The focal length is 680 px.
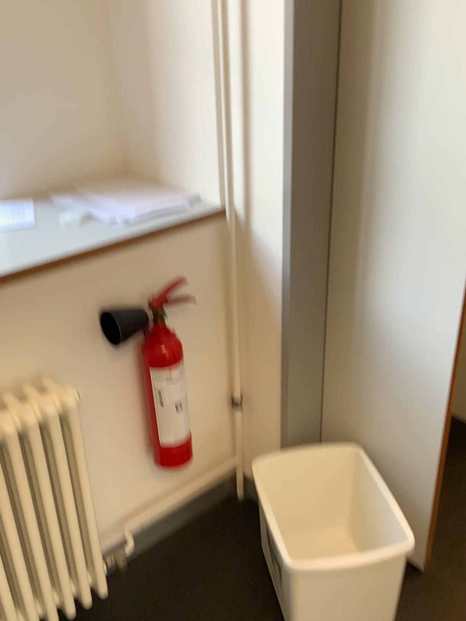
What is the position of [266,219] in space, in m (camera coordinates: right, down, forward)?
(0.08, -0.22, 1.69)

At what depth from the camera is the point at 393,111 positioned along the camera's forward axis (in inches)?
58.6

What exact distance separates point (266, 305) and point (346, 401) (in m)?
0.37

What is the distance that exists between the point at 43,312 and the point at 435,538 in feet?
4.27

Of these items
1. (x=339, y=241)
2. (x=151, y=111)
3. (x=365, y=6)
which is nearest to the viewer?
(x=365, y=6)

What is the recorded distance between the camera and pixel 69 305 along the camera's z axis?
1576 mm

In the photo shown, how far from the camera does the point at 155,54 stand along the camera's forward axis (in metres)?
1.79

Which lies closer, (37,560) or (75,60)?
(37,560)

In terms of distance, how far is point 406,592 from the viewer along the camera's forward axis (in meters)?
1.82

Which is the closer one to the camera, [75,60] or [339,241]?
[339,241]

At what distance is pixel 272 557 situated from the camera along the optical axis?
164 cm

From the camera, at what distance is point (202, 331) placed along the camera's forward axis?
75.0 inches

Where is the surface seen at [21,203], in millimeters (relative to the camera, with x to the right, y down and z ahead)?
(-572, -287, 1847)

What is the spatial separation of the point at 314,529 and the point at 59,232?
1120 millimetres

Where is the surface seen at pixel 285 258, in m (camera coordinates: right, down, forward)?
(0.13, -0.13, 1.68)

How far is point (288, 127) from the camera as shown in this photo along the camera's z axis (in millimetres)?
1538

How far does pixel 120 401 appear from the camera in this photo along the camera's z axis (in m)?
1.76

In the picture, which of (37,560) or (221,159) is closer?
(37,560)

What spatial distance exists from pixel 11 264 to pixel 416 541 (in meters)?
1.28

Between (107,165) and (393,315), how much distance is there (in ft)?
3.17

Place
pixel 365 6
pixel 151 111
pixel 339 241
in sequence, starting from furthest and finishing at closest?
pixel 151 111 > pixel 339 241 > pixel 365 6

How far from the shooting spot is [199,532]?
204cm

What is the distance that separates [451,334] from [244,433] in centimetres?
79
